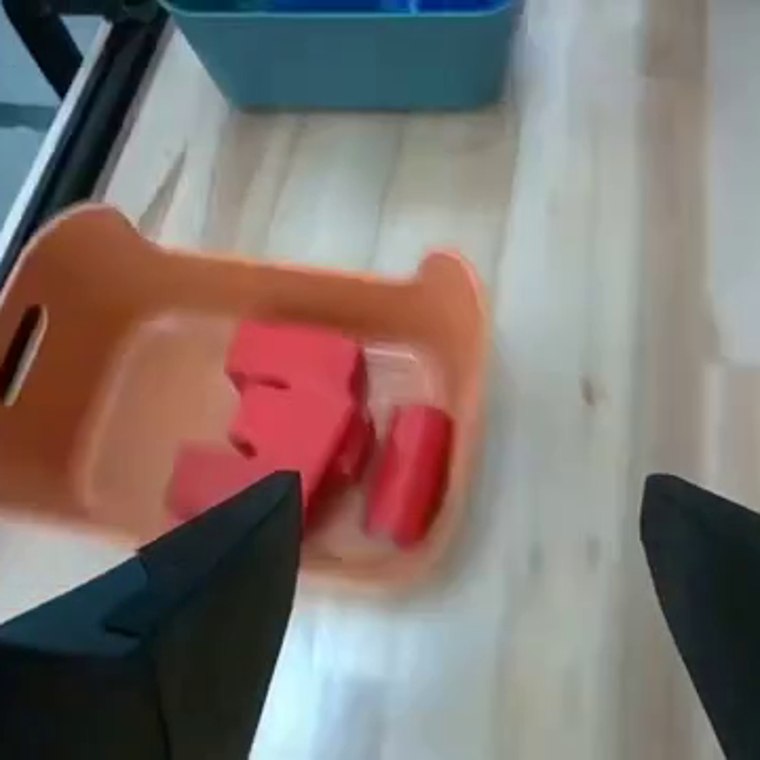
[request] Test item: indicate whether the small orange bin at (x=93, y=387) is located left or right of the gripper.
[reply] left
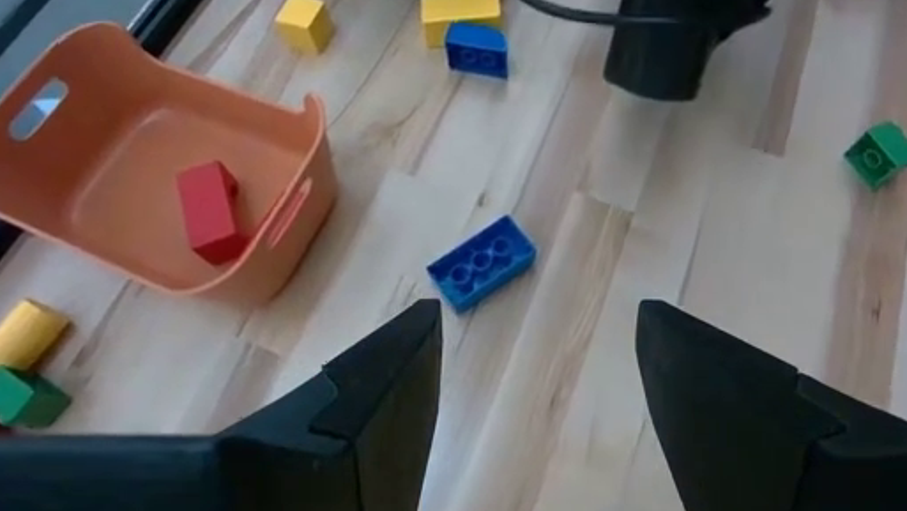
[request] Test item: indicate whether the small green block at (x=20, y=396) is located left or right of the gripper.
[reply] left
